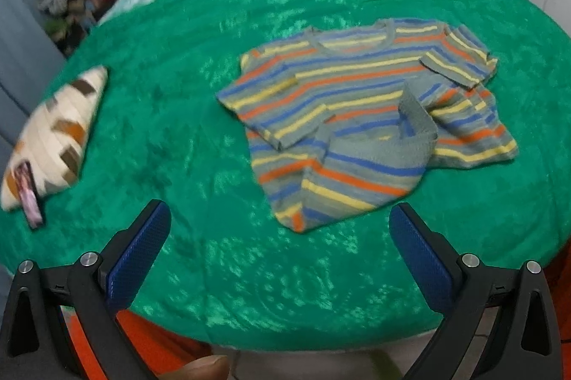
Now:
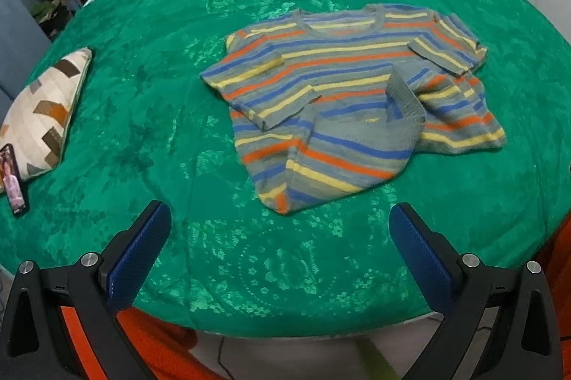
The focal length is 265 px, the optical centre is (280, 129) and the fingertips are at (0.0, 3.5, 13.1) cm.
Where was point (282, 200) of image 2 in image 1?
[298, 219]
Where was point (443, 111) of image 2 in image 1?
[455, 125]
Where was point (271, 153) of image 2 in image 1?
[286, 173]
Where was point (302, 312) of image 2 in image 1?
[316, 327]
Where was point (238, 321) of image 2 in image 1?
[253, 335]
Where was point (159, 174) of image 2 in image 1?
[176, 193]
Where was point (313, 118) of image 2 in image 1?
[327, 138]
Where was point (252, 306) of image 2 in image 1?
[268, 322]
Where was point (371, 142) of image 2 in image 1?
[384, 160]
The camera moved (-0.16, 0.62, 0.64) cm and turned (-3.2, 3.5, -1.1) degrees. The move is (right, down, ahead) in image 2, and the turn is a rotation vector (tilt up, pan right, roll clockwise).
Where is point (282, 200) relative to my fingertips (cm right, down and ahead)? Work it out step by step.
Same point in image 1: (298, 219)
Lens distortion: small
Without the rotation = (298, 219) rotated by (3.2, -3.5, 1.1) degrees = (280, 203)
Shift in y = 203 − 200 = 3 px, too small to triangulate
Depth ≈ 27.3 cm
Right of the camera ≈ 0.2 cm
Down from the camera ≈ 7.5 cm
Offset = (right, down, depth) − fingertips = (0.2, 7.5, 27.3) − (0.0, 3.5, 13.1) = (0.2, 4.0, 14.2) cm
Would the fingertips close on that exact spot? no
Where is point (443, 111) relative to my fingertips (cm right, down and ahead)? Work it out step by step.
Same point in image 1: (455, 125)
Lens distortion: too large to triangulate
Depth ≈ 28.8 cm
Right of the camera ≈ 20.6 cm
Down from the camera ≈ -2.3 cm
Offset = (right, down, depth) − fingertips = (20.6, -2.3, 28.8) − (0.0, 3.5, 13.1) = (20.6, -5.8, 15.7) cm
Would the fingertips close on that exact spot? no
